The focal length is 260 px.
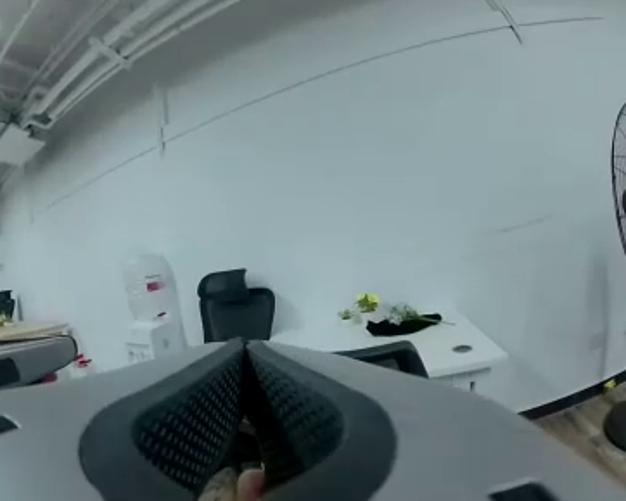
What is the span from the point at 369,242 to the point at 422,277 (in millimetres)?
333

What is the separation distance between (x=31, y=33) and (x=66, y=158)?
61.98 inches

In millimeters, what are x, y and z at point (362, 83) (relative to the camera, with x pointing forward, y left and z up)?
(1466, -355, 1010)

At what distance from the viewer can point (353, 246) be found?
148.4 cm

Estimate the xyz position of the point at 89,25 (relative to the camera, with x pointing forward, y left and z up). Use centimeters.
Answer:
(122.1, 188.1, 200.3)

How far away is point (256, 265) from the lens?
160.3cm

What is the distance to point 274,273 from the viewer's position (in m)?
1.577

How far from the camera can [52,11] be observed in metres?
1.054

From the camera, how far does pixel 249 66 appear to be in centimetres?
162.9

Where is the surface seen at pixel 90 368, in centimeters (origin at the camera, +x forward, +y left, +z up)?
(177.1, 189.9, -118.7)

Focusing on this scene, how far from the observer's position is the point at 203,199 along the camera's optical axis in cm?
168.7

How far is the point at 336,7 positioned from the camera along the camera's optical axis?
1.489 metres

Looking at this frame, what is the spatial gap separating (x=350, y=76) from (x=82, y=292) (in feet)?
10.056

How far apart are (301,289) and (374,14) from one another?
6.302 feet

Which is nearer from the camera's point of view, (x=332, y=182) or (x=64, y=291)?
(x=332, y=182)

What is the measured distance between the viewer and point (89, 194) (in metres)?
1.995

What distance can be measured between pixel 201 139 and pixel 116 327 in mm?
1813

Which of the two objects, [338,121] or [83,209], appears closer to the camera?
[338,121]

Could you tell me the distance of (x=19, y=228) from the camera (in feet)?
7.948

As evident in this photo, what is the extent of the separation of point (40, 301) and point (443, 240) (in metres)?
4.228

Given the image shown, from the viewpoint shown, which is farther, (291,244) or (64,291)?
(64,291)
